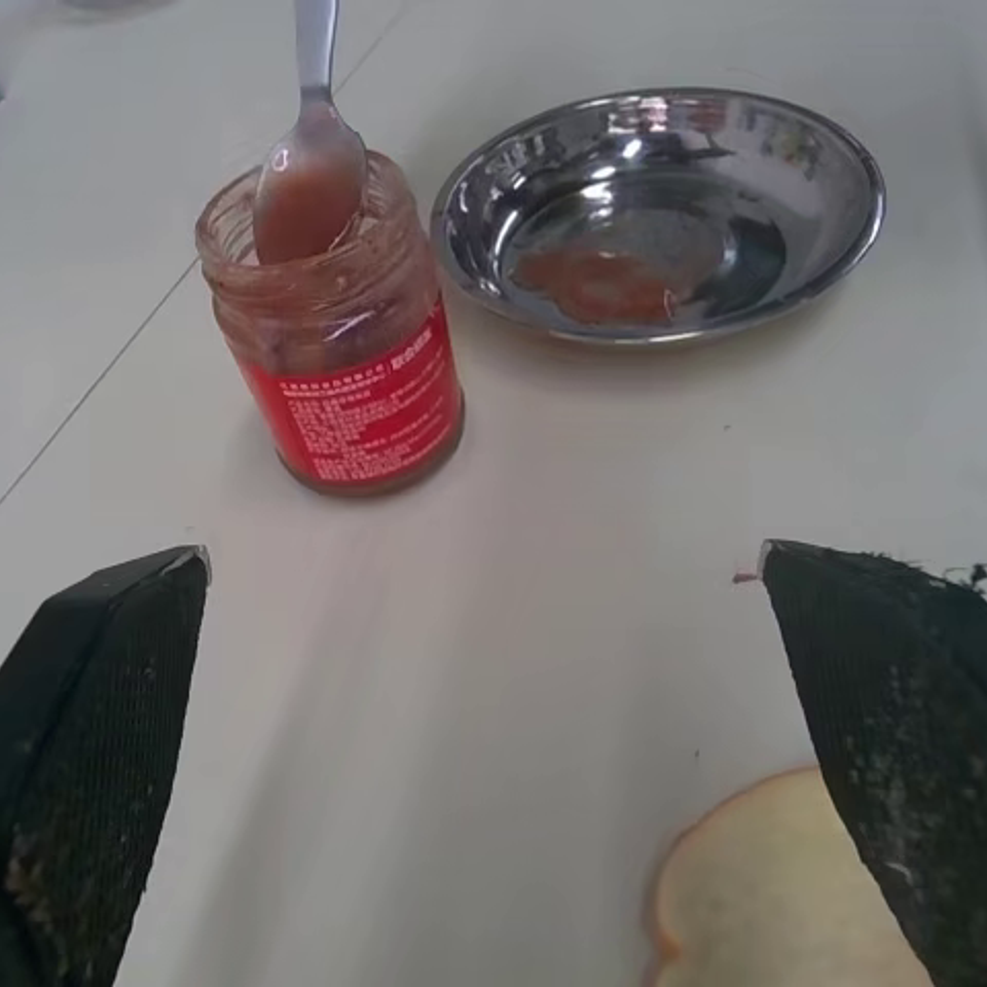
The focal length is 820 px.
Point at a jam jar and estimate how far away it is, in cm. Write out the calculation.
Position in the image: (340, 344)
Edges: (234, 354), (440, 298)
Apparent size = √((440 - 234)² + (354 - 298)²) = 213 px
Physical size ≈ 5.4 cm
Depth = focal length × physical size / apparent size = 820 × 5.4 / 213 = 20.8 cm
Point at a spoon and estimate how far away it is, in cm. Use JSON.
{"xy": [311, 179], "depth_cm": 19.1}
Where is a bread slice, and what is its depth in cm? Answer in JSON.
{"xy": [770, 899], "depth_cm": 14.5}
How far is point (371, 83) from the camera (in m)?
0.40
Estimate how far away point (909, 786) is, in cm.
7.2
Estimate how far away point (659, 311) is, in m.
0.26
